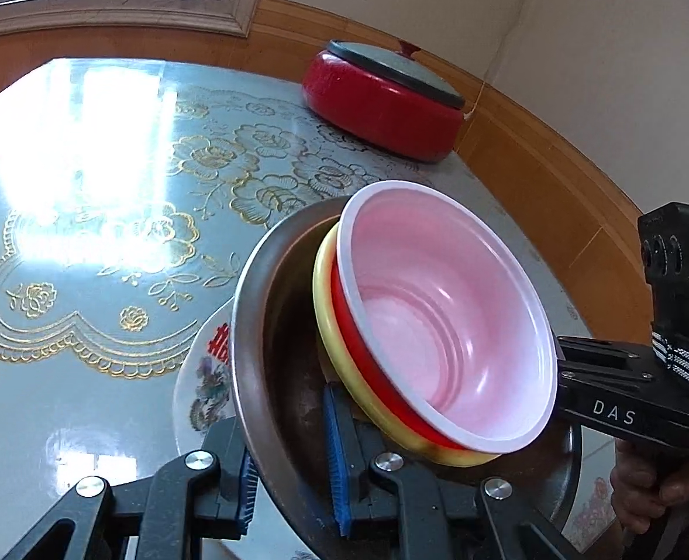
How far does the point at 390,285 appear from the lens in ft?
0.57

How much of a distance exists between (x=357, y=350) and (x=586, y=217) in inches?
54.41

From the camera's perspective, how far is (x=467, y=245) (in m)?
0.17

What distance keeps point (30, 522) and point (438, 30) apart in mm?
1810

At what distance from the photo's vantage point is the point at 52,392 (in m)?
0.15

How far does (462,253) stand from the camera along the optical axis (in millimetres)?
176

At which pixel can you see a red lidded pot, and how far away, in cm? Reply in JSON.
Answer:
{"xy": [382, 105], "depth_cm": 56.0}

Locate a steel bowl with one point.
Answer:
(274, 357)

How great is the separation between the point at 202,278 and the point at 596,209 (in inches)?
53.07

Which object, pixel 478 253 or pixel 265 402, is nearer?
pixel 265 402

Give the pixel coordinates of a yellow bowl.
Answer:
(327, 322)

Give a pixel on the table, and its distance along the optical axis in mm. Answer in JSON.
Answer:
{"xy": [64, 240], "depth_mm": 229}

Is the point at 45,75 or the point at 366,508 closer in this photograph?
the point at 366,508

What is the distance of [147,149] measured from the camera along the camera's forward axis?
1.182ft

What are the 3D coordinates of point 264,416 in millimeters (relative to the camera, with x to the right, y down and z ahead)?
(-20, 36, 88)

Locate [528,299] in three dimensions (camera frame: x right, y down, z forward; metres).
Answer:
(0.093, 0.009, 0.164)

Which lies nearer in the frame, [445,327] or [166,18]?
[445,327]

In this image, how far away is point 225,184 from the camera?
366 mm

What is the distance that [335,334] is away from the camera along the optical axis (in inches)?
4.34

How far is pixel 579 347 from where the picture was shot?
191 mm

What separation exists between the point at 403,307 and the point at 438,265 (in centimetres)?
2.8
